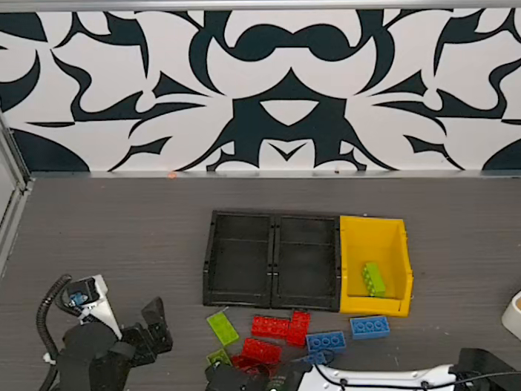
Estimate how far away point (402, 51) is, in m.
1.063
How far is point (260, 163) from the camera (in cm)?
127.5
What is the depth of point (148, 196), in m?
1.248
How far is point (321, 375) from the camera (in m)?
0.616
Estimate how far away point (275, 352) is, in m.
0.970
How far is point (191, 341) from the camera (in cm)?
97.9
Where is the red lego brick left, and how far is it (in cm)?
(269, 326), 98.5 cm
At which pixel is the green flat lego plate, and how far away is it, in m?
(219, 323), 0.996 m
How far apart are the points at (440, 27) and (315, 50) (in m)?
0.229
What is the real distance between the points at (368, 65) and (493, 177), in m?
0.424
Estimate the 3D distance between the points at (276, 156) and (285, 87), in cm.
18.4
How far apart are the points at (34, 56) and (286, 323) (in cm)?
68.6
